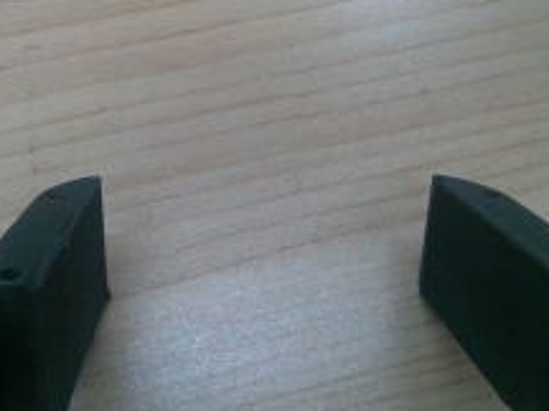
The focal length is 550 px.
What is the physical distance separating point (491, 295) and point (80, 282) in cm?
5.9

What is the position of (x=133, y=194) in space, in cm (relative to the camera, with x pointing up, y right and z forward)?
(0.3, -3.2, 12.0)

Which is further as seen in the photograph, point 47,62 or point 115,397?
point 47,62

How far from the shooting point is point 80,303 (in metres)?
0.08

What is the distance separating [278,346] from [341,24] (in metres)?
0.09

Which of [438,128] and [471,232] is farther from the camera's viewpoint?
[438,128]

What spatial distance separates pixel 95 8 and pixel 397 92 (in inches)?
3.24

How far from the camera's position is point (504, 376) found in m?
0.08

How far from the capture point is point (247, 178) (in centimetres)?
12.5

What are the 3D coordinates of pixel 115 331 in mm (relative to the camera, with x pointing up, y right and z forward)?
(-25, -31, 107)

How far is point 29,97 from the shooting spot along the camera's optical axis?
12.8 cm

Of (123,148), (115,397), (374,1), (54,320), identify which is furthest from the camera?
(374,1)

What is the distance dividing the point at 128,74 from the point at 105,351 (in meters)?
0.07

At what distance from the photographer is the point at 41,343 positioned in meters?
0.07

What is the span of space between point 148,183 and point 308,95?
45 mm

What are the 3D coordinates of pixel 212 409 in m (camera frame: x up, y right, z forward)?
(-0.038, -0.012, 0.103)

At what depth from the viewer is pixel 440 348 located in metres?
0.11

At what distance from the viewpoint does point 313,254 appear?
11.9 centimetres

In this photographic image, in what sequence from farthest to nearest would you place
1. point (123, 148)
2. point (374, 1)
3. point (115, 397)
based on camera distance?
point (374, 1), point (123, 148), point (115, 397)

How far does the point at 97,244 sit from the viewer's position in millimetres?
87

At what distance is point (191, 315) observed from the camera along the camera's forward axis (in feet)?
0.36

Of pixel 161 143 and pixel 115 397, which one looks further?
pixel 161 143

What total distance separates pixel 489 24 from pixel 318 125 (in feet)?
0.19
